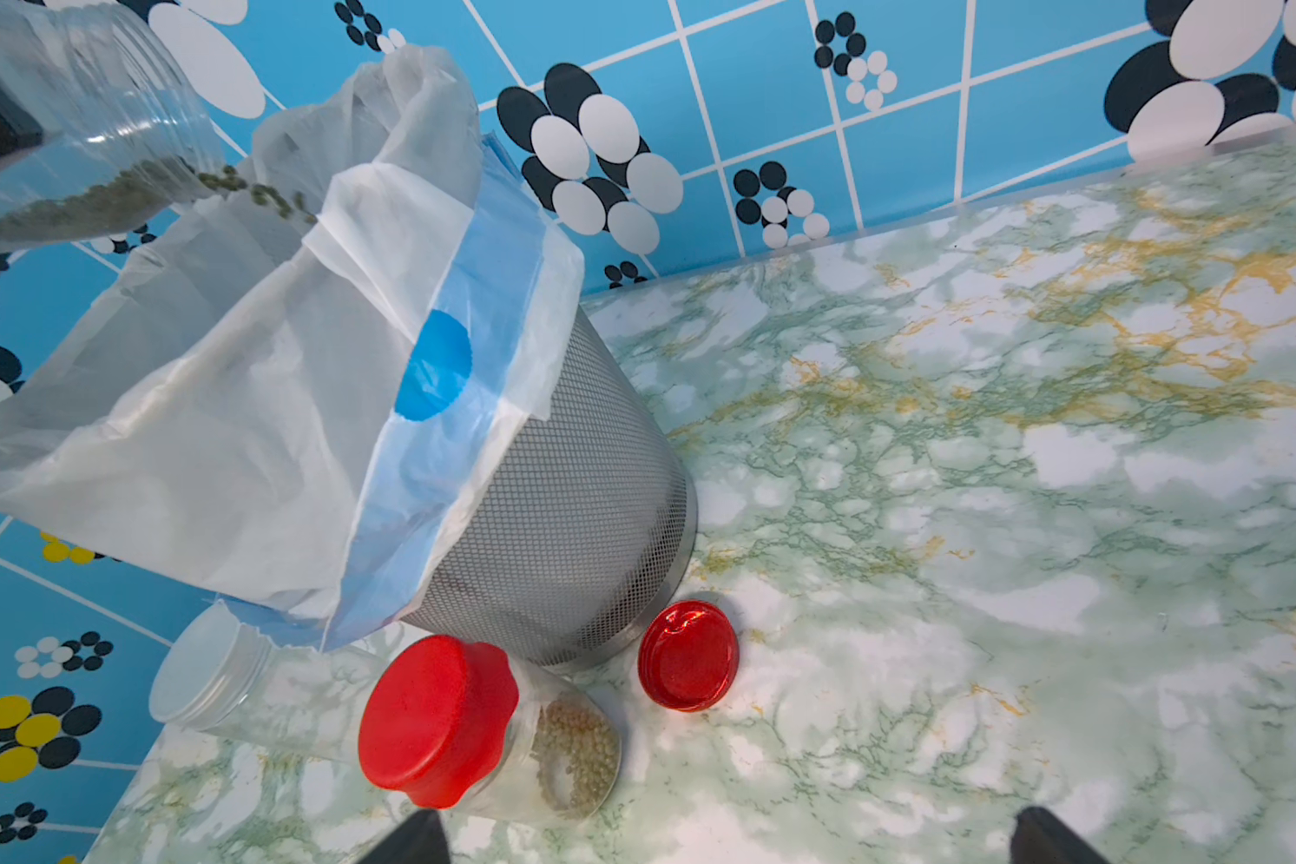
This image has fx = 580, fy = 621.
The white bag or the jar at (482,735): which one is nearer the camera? the white bag
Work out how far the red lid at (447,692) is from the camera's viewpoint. ~26.2 cm
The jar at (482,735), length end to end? ~13.7 cm
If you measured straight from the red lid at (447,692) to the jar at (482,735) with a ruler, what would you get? ~2.4 cm
